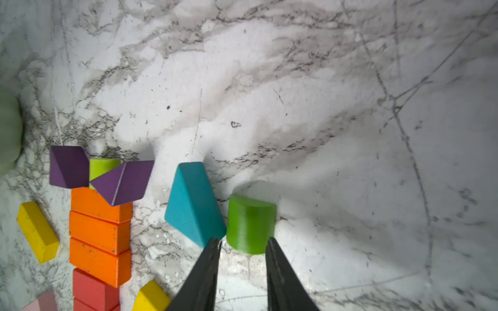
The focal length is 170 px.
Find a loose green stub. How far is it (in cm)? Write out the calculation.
Pixel: (250, 223)
Opposite edges: (227, 222), (274, 229)
Apparent span = sqrt((274 - 227)^2 + (229 - 222)^2) = 48 px
Actual span: about 3.3 cm
Depth = focal length * actual span / apparent span = 170 * 3.3 / 48 = 11.7 cm
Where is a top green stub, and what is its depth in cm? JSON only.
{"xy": [102, 167], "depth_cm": 18.5}
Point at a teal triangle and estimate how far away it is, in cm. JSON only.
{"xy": [192, 201], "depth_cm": 12.0}
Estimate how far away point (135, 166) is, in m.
0.156
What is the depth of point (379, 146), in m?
0.101
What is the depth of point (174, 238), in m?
0.161
